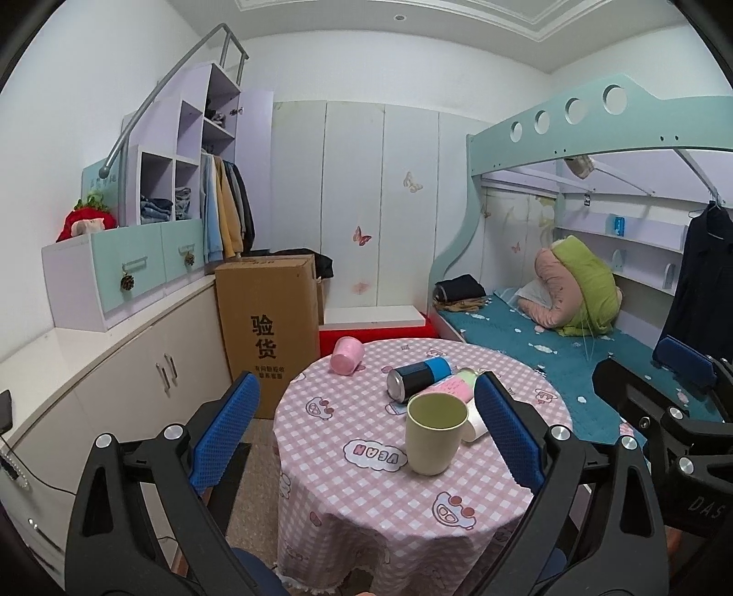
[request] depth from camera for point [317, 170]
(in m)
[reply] 1.686
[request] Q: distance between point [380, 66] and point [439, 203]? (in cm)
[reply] 112.1
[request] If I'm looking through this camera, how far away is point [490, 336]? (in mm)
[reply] 1384
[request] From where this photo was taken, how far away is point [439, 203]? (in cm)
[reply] 183.4
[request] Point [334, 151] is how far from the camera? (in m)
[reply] 1.663
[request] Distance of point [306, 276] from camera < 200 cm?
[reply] yes
